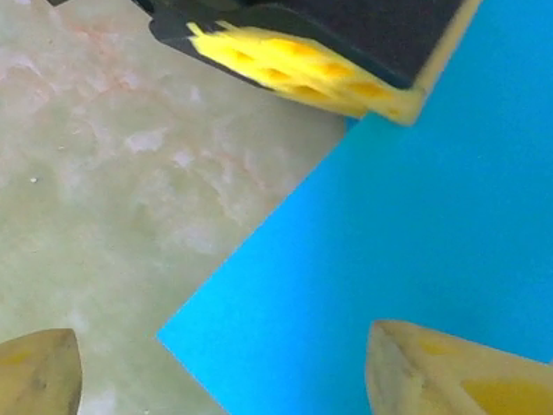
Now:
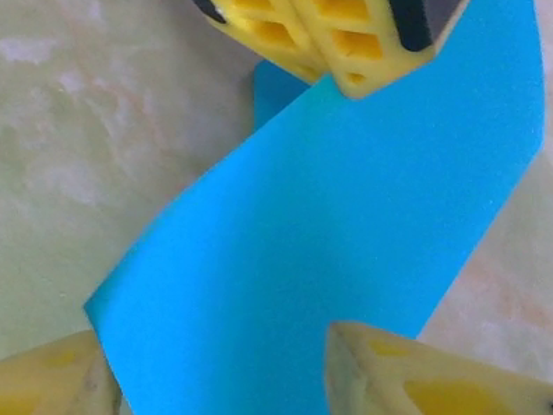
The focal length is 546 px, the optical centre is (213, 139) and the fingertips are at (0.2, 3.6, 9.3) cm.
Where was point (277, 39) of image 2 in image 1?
[314, 95]
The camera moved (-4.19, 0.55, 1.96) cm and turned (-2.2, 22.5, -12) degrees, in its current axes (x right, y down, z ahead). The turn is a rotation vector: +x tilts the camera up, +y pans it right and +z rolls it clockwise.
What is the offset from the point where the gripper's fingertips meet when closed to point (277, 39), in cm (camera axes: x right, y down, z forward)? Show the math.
In image 1: (314, 95)
Lens distortion: small
Without the rotation = (314, 95) rotated by (2.2, -22.5, 12) degrees = (108, 73)
Disparity in x = 108 - 277 = -169 px
Pixels from centre = 108 - 213 = -105 px
Depth = (focal length × move right - pixels from centre × move ahead) / disparity = (546 × (-4.19) - (-105) × 1.96) / (-169) = (-2287.74 - (-205.8)) / (-169) = -2081.94 / (-169) = 12.3 cm
Right of the camera = (x - centre x) × depth / focal length = (277 - 213) × 12.3 / 546 = 1.4 cm
Down from the camera = (y - centre y) × depth / focal length = (39 - 139) × 12.3 / 546 = -2.3 cm
From the fingertips = (right, down, depth) - fingertips = (1.4, -2.3, 12.3) - (0.2, 3.6, 9.3) = (1.2, -5.9, 3.0) cm
Between the fingers? no
